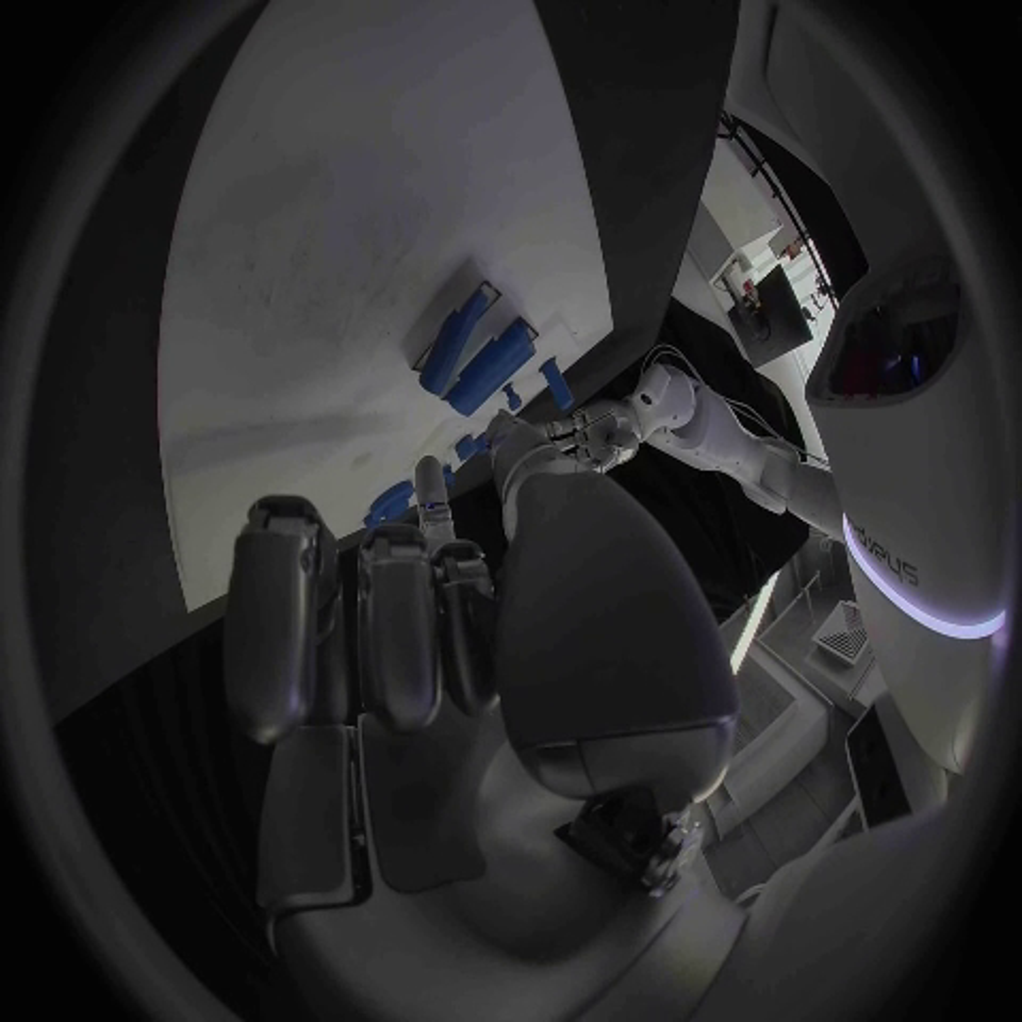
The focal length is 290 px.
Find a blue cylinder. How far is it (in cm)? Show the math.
Pixel: (512, 350)
Opposite edges: (453, 406), (528, 331)
Size in pixels = √((528 - 453)² + (406 - 331)²) = 106 px
Actual size ≈ 6.7 cm
Depth = focal length × actual size / size in pixels = 290 × 6.7 / 106 = 18.3 cm
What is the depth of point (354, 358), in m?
0.132
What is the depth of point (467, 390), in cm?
19.2
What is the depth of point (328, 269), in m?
0.082
